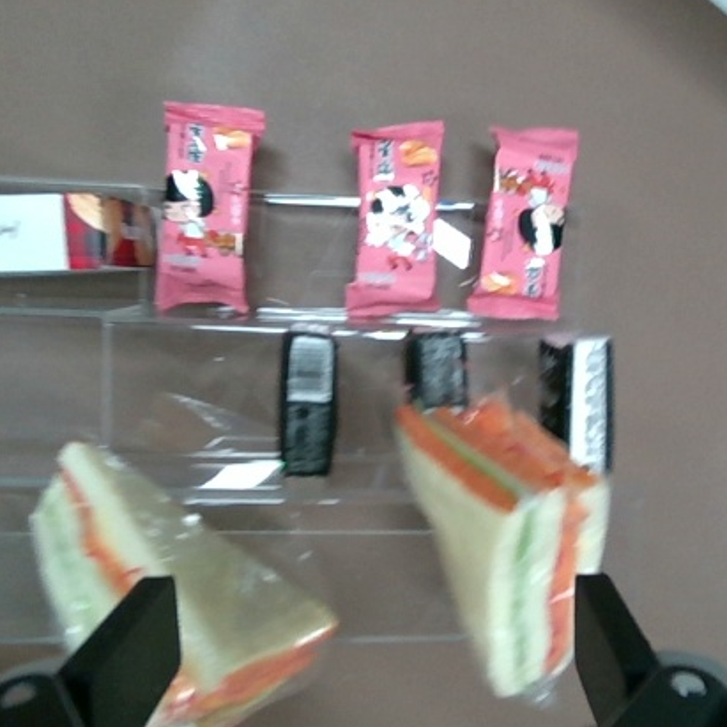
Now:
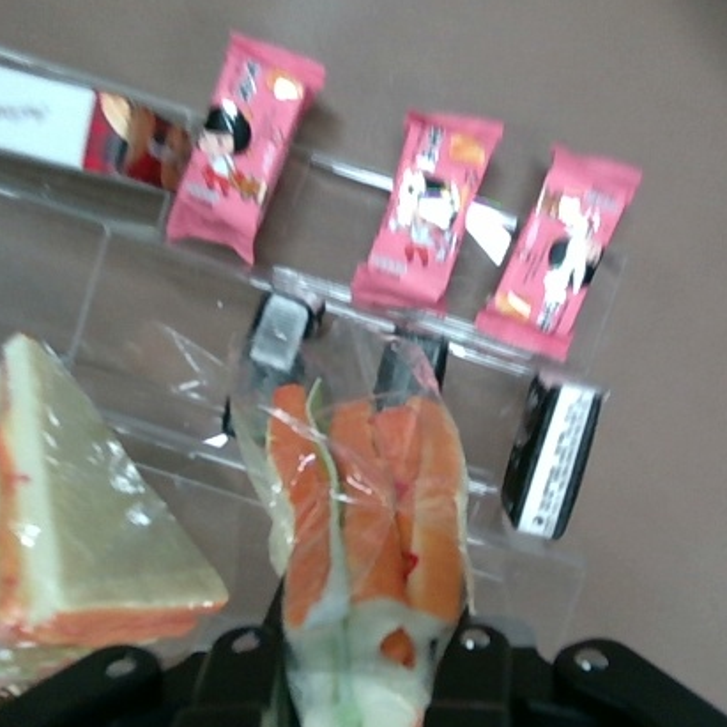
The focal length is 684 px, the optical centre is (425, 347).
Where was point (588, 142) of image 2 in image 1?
[516, 114]
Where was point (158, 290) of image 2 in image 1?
[156, 363]
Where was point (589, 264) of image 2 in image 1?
[555, 226]
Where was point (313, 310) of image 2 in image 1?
[333, 340]
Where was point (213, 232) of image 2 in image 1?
[201, 294]
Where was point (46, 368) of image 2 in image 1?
[107, 466]
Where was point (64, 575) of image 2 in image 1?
[218, 642]
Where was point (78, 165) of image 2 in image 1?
[65, 268]
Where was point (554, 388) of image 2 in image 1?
[568, 346]
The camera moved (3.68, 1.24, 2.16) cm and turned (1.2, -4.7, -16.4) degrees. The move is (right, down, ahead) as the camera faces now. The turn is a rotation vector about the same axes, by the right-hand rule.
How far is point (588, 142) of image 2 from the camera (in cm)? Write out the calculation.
Match in image 1: (516, 114)
Lens distortion: small
Without the rotation = (516, 114) rotated by (-1.2, 4.7, 16.4) degrees = (634, 169)
Parallax in x = 634 - 588 = 46 px
Pixels from centre = 634 - 425 = 209 px
Depth = (focal length * move right - pixels from centre * move ahead) / parallax = (684 * 3.68 - 209 * 2.16) / 46 = (2517.12 - 451.44) / 46 = 2065.68 / 46 = 44.9 cm
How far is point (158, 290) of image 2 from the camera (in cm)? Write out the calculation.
Match in image 1: (156, 363)
Lens distortion: small
Without the rotation = (156, 363) rotated by (-1.2, 4.7, 16.4) degrees = (222, 310)
Parallax in x = 222 - 158 = 64 px
Pixels from centre = 222 - 425 = -203 px
Depth = (focal length * move right - pixels from centre * move ahead) / parallax = (684 * 3.68 - (-203) * 2.16) / 64 = (2517.12 - (-438.48)) / 64 = 2955.6 / 64 = 46.2 cm
